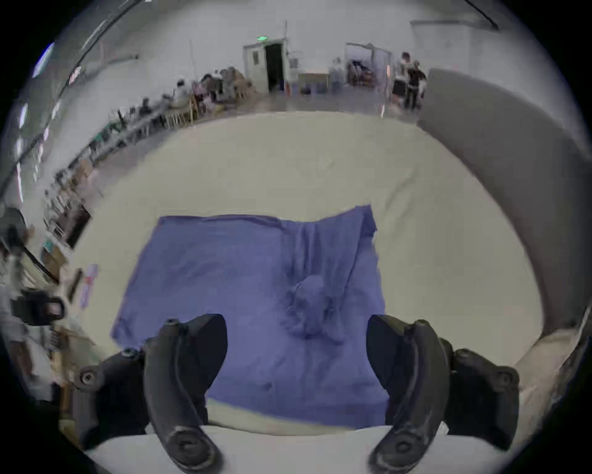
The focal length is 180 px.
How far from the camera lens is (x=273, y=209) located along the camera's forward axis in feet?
1.37

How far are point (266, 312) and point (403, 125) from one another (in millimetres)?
1270

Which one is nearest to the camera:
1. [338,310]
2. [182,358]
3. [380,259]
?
[182,358]

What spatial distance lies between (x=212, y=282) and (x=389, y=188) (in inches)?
19.65

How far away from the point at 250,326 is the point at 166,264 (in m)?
0.27

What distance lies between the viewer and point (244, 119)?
1.05 metres

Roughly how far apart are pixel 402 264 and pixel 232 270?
1.091 feet

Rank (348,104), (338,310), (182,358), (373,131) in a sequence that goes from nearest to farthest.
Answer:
1. (182,358)
2. (338,310)
3. (373,131)
4. (348,104)

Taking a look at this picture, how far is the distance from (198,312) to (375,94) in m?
8.05

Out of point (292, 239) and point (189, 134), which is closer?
point (292, 239)

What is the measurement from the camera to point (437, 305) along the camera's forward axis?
0.777 ft

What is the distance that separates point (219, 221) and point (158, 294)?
0.763ft

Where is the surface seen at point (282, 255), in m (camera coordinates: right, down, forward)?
(-0.026, 0.036, 0.336)

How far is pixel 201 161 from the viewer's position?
0.65 m

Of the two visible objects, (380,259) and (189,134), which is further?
(189,134)

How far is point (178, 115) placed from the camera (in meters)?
3.13

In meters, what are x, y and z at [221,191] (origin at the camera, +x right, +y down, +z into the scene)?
(-0.223, -0.138, 0.487)

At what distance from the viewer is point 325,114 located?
960 millimetres

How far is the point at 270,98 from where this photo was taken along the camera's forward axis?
4.51 metres

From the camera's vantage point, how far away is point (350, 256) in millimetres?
300

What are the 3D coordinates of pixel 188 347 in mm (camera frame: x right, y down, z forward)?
(-53, 54, 65)

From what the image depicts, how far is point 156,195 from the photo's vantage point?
1.771ft

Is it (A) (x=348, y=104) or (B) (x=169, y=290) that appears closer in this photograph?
(B) (x=169, y=290)
